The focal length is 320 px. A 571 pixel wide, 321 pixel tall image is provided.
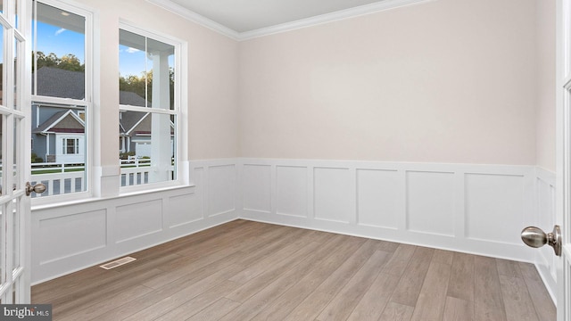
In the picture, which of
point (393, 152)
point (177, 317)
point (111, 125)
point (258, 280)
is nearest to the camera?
point (177, 317)

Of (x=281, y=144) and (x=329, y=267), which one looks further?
(x=281, y=144)

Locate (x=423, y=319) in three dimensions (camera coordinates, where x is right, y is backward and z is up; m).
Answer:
(0.92, -2.15, -1.06)

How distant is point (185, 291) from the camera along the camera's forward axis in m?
2.56

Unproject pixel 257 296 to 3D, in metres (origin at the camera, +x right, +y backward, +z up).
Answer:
(-0.22, -2.47, -1.04)

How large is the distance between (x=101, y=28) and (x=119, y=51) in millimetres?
348

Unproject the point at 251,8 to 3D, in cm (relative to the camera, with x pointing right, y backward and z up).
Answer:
(-42, -398, 187)

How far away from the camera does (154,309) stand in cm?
227

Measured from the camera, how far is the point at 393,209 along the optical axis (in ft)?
12.7

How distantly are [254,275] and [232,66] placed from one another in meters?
3.18

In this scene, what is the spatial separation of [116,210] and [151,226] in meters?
0.47

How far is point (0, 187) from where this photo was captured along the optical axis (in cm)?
115

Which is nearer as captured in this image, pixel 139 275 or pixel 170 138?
pixel 139 275

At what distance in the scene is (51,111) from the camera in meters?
2.86

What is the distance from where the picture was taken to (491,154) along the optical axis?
3.37m

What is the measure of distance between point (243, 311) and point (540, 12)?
143 inches

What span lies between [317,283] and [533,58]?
299 cm

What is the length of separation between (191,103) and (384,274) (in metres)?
3.01

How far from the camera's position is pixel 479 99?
3387mm

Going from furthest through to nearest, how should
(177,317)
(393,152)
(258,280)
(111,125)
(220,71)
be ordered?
(220,71) → (393,152) → (111,125) → (258,280) → (177,317)

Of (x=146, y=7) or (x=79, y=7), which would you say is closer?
(x=79, y=7)

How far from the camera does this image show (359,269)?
9.86 ft

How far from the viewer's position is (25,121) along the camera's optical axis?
1.44 meters
